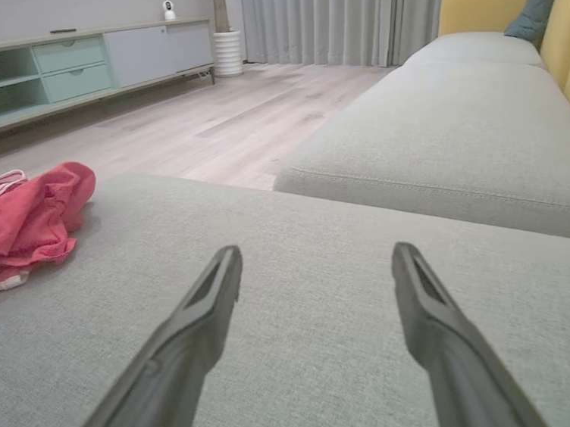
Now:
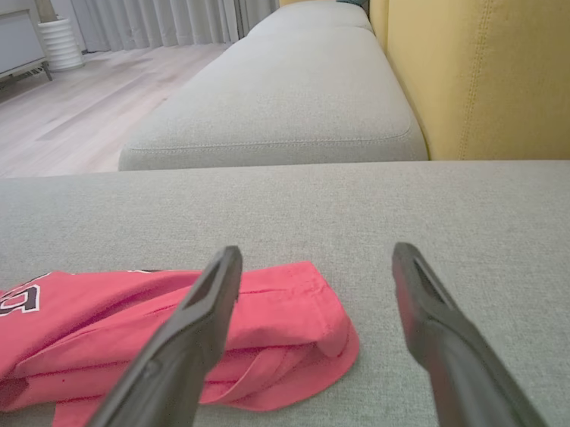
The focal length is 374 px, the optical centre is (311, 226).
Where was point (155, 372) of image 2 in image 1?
on the gripper
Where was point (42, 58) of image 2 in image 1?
[211, 64]
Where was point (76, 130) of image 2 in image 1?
[228, 132]
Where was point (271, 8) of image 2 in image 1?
[427, 36]
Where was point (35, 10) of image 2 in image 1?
[213, 21]
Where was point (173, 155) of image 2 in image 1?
[332, 182]
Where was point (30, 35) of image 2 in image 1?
[205, 42]
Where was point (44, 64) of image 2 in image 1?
[211, 69]
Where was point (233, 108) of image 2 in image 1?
[402, 142]
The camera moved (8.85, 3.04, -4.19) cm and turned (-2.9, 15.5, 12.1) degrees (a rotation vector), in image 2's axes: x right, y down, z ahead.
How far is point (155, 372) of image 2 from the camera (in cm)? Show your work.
Match in image 1: it moves with the camera, so can't triangulate
Depth by eye ≈ 6.7 cm
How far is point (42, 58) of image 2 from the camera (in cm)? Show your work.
Match in image 1: (211, 64)
Lens distortion: small
Without the rotation = (211, 64) rotated by (2.9, -15.5, -12.1) degrees = (46, 57)
Parallax in x = 46 - 42 = 4 px, too small to triangulate
Depth by eye ≈ 270.3 cm
